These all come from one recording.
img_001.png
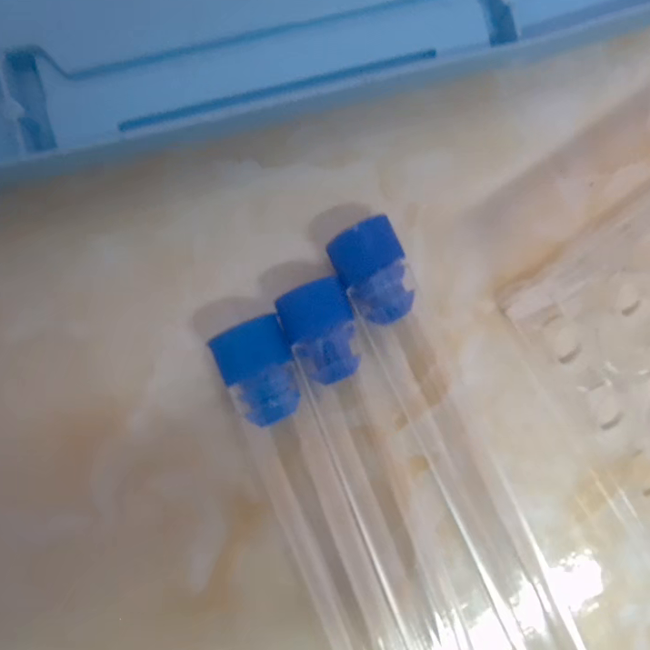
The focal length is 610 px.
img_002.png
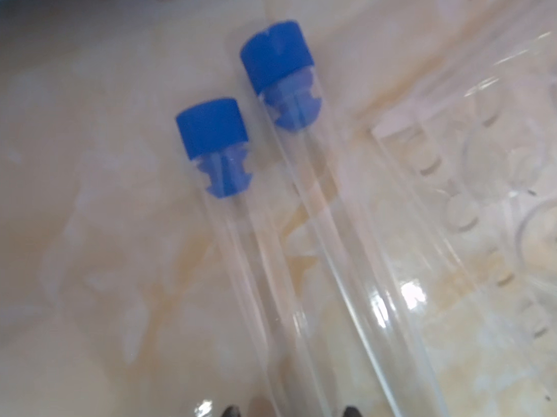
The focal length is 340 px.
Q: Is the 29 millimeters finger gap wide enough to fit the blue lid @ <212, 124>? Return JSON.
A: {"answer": true}
